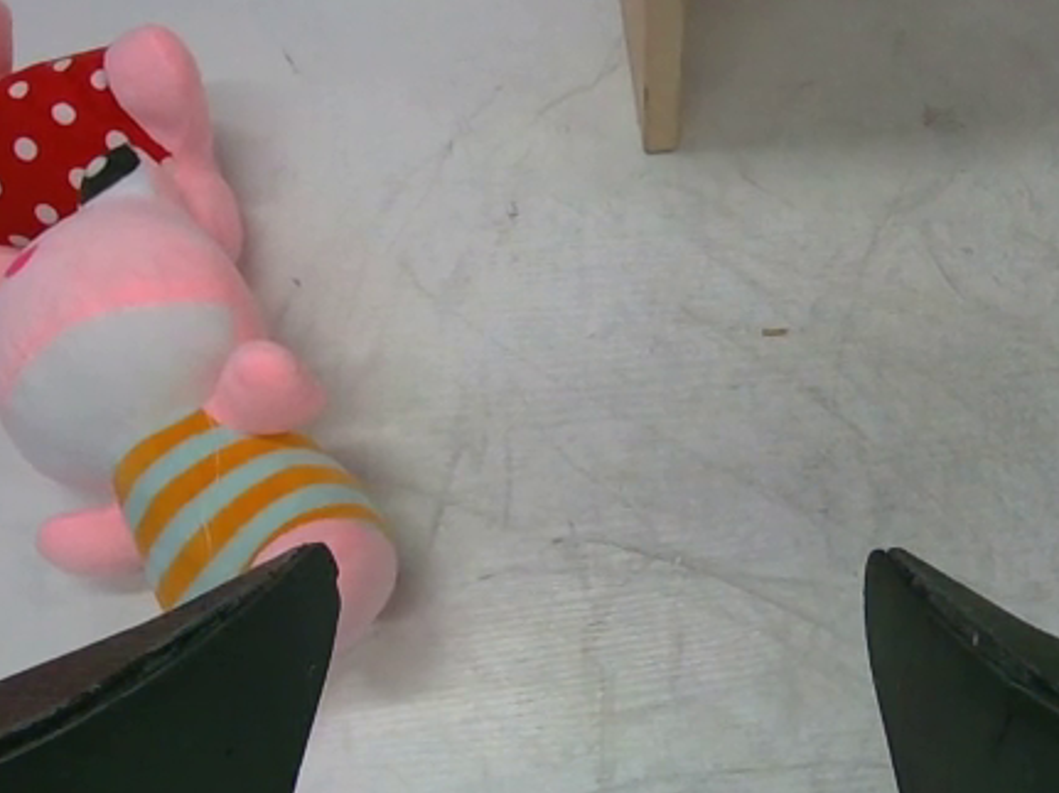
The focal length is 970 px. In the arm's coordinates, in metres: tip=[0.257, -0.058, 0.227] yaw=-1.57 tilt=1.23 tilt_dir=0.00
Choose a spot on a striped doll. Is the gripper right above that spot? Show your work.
Striped doll: at (163, 384)
Where the gripper would land: (628, 700)
Error right in the image: about -0.147 m
Error up in the image: about 0.086 m
Image right, in the arm's axes = (cos(yaw), sin(yaw)) = (cos(-1.57), sin(-1.57)) = (0.001, -1.000)
Image up, in the arm's axes = (-sin(yaw), cos(yaw)) = (1.000, 0.001)
Move = error right * image right + error up * image up = -0.147 * (0.001, -1.000) + 0.086 * (1.000, 0.001) = (0.086, 0.147) m
New position = tip + move = (0.257, -0.058) + (0.086, 0.147) = (0.343, 0.089) m
Length of the move = sqrt(0.086^2 + 0.147^2) = 0.170 m
Lined up (within 0.02 m)? 0.170 >= 0.02, so no
